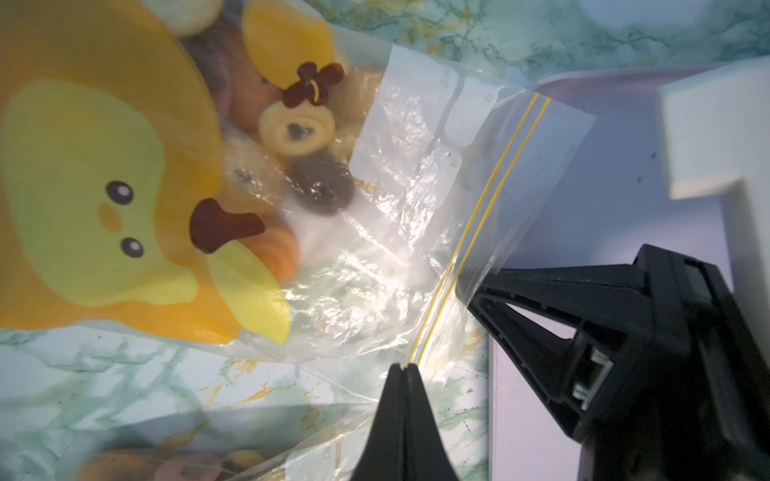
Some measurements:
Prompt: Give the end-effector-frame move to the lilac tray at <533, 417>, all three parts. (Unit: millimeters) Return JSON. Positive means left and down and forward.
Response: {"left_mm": -103, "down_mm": 126, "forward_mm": 59}

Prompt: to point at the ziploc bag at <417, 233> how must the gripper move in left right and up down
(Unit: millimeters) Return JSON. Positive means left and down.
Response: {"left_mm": -11, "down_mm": -19}

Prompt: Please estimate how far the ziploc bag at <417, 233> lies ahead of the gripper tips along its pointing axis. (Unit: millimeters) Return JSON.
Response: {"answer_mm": 67}

